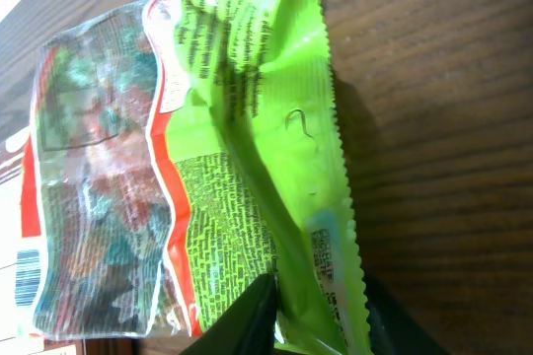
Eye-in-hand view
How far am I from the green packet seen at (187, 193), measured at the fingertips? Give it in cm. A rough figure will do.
The gap is 5 cm.
